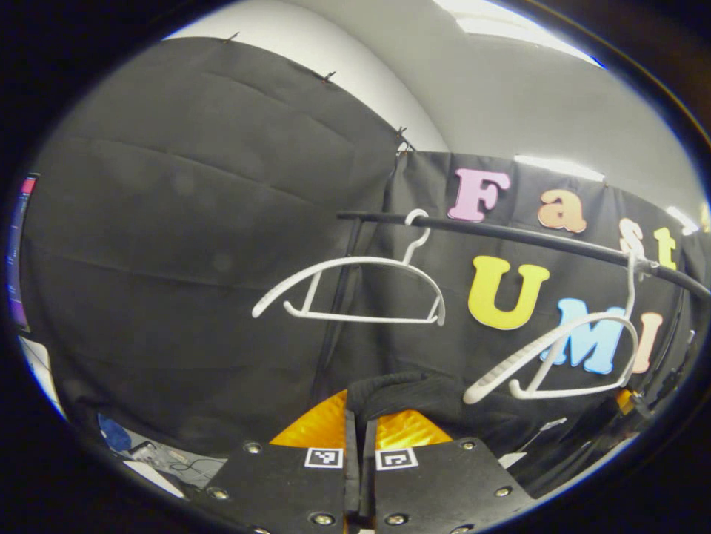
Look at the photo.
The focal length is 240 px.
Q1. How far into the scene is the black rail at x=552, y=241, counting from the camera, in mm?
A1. 213 mm, roughly.

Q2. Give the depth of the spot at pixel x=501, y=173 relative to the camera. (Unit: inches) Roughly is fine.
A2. Looks like 39 in.

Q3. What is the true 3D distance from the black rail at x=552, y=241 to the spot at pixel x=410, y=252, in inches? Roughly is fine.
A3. It's about 8 in.

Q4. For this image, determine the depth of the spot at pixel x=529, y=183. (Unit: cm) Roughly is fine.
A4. Close to 90 cm.

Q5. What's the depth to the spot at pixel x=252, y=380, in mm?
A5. It's about 795 mm away.

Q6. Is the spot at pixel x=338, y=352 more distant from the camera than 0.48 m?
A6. yes

